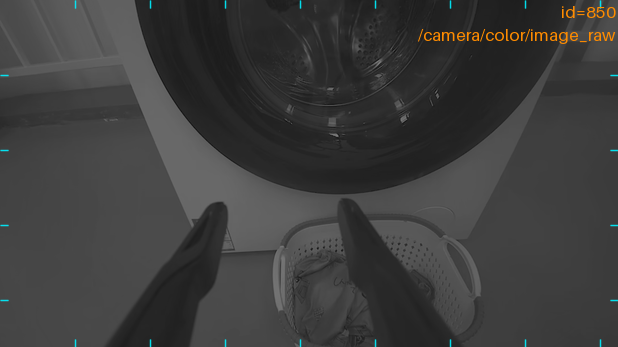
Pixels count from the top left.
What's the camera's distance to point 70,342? Depth: 466 millimeters.
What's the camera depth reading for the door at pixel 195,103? 347 millimeters, roughly.
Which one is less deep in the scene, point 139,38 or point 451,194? Looks like point 139,38.
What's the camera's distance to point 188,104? Estimated at 347 millimeters.
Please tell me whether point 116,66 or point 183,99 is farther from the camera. My answer is point 116,66.
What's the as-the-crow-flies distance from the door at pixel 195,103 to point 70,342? Roughly 491 millimeters.
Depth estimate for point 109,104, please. About 1040 millimeters from the camera.
